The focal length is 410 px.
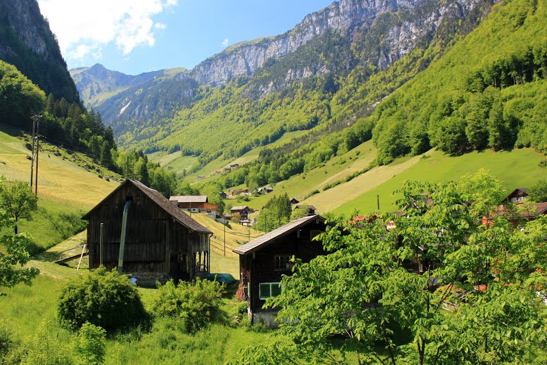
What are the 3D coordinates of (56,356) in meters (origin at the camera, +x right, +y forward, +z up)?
(-8.85, 16.40, -7.13)

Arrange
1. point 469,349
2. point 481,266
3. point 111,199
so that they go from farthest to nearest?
point 111,199, point 481,266, point 469,349

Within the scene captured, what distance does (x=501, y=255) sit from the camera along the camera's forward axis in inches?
583

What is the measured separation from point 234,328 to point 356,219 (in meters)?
20.3

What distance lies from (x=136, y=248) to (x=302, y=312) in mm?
30412

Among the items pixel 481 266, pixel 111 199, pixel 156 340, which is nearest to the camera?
pixel 481 266

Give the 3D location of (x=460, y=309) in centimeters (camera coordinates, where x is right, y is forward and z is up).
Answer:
(383, 862, -262)

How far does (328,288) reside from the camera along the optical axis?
10227 millimetres

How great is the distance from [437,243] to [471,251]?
101cm

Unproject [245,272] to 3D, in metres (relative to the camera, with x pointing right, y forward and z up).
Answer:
(-2.53, 36.33, -8.04)

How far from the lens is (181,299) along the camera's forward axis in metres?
27.8

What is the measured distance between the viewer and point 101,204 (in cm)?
3760

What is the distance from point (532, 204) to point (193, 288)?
2138 centimetres

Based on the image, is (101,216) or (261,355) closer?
(261,355)

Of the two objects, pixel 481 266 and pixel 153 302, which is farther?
pixel 153 302

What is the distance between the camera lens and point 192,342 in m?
24.9

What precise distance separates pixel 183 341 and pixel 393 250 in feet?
60.9

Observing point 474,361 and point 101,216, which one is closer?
point 474,361

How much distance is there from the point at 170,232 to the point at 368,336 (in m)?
30.9

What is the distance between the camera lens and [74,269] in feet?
113

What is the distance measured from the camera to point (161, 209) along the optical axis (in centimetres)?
3827

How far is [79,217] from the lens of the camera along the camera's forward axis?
48565 mm

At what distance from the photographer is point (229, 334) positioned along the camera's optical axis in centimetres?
2778
